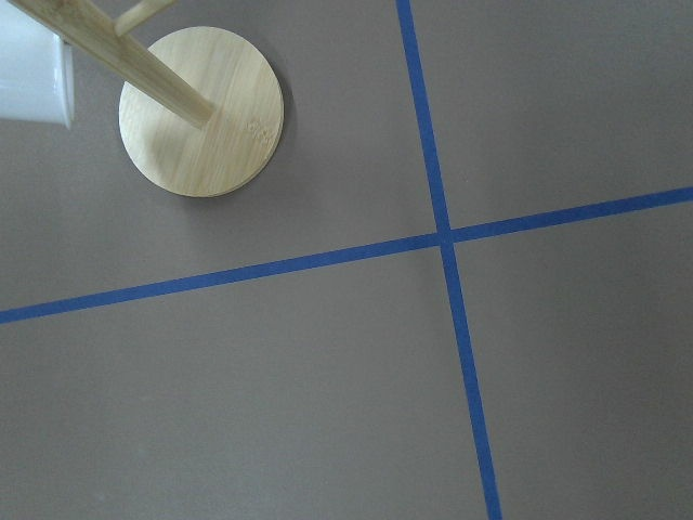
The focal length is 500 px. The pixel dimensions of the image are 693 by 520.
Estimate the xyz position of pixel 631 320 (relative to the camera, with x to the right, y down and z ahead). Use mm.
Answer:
(204, 41, 361)

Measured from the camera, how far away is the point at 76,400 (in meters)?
0.40

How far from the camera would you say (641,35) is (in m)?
0.36

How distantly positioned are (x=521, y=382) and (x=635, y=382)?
80mm

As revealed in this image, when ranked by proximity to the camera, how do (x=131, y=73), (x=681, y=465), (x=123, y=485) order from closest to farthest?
1. (x=131, y=73)
2. (x=681, y=465)
3. (x=123, y=485)

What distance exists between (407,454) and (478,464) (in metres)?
0.05

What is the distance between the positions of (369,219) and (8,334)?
1.004ft

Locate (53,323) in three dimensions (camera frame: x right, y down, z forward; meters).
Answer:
(-0.234, 0.048, 0.402)

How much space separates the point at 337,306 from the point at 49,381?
0.790ft

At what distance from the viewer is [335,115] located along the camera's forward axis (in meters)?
0.38

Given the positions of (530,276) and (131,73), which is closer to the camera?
(131,73)

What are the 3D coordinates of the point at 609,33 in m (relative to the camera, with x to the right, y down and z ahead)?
(0.188, -0.165, 0.359)

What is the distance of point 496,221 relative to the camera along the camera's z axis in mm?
369

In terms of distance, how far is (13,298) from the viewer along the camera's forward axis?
1.330ft

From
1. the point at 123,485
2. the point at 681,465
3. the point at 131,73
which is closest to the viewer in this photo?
the point at 131,73

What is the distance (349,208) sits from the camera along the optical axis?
37.9 cm

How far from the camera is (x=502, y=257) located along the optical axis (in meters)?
0.37

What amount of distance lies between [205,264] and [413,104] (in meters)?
0.20

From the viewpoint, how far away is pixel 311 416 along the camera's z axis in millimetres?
383

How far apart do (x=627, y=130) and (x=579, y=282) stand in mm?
113

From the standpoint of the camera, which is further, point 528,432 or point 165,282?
point 165,282

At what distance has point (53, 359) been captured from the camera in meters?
0.40
